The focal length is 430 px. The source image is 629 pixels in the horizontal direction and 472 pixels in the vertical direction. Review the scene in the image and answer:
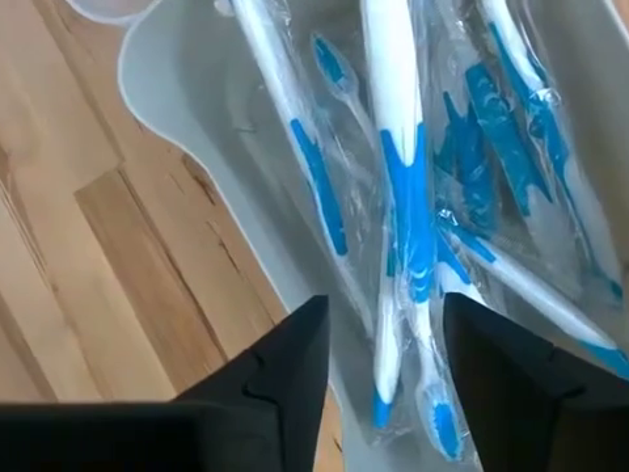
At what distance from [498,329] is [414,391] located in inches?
3.52

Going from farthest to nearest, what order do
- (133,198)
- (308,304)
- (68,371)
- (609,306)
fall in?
(68,371) > (133,198) > (609,306) > (308,304)

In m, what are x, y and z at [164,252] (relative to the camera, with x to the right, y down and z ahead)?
(-0.085, 0.009, 0.252)

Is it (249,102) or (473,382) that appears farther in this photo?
(249,102)

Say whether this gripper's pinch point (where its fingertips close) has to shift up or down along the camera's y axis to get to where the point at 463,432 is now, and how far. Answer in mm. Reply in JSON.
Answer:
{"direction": "down", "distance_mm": 55}

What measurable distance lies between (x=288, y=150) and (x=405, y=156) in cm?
9.7

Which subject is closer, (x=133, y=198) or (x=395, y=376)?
(x=395, y=376)

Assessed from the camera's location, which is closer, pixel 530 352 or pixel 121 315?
pixel 530 352

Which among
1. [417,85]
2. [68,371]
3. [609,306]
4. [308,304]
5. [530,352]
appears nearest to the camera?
[530,352]

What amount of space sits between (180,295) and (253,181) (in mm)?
101

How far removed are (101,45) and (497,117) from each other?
8.58 inches

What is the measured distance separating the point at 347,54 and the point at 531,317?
141 millimetres

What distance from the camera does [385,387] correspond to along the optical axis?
15.9 cm

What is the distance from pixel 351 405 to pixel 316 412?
0.086m

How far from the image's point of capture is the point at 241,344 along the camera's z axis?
246mm

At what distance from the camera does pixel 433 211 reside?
141 mm

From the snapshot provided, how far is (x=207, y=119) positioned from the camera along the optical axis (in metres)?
0.177

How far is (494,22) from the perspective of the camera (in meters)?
0.118

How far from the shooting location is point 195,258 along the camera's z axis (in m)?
0.246

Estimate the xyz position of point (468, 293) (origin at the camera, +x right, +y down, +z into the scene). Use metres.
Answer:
(0.054, 0.020, 0.145)

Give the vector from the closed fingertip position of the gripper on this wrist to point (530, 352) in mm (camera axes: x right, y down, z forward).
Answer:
(16, 1, -40)

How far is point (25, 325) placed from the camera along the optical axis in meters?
0.294

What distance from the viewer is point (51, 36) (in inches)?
9.96

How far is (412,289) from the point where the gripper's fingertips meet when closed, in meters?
0.038

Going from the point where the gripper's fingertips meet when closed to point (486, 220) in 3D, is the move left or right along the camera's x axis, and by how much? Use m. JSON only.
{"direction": "right", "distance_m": 0.046}

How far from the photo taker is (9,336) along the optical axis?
300 mm

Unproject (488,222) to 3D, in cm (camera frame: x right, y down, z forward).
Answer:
(6.7, -0.5, 15.7)
